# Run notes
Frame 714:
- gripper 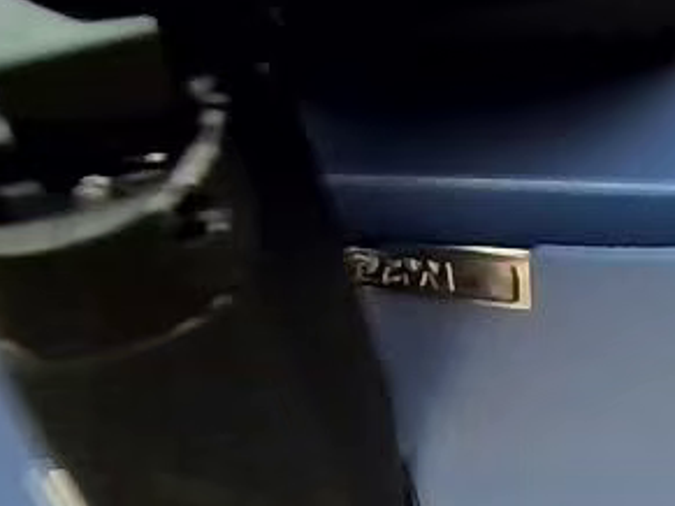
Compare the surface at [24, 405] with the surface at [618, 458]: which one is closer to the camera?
surface at [24, 405]

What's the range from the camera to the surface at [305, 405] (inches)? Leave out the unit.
2.7

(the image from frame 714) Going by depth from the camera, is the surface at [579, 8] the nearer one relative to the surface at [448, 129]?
Yes.

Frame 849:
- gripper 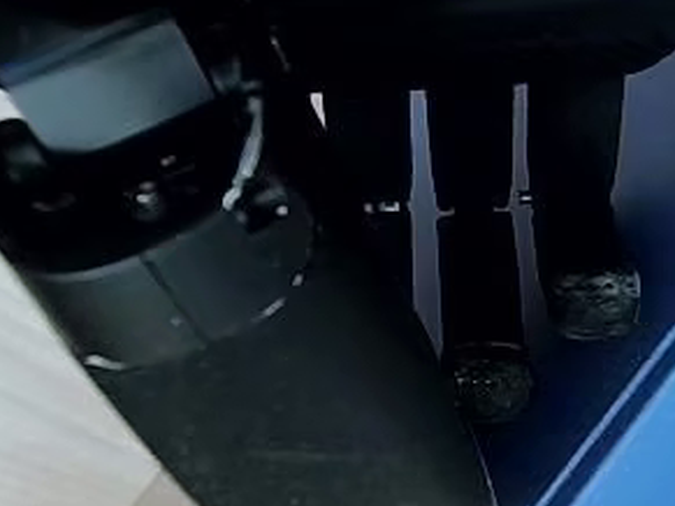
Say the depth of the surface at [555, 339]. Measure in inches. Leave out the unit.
4.4

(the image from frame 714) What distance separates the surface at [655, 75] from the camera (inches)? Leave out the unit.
3.8

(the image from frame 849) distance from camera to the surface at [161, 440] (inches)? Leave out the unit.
2.7

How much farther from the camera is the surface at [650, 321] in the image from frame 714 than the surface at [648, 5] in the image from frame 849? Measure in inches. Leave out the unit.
0.9

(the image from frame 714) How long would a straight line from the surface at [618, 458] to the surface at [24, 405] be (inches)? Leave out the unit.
3.2

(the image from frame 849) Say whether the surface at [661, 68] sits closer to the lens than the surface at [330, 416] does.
No.

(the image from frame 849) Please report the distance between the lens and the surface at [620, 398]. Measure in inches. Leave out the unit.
3.9

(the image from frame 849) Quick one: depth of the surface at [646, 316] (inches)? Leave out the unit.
4.0

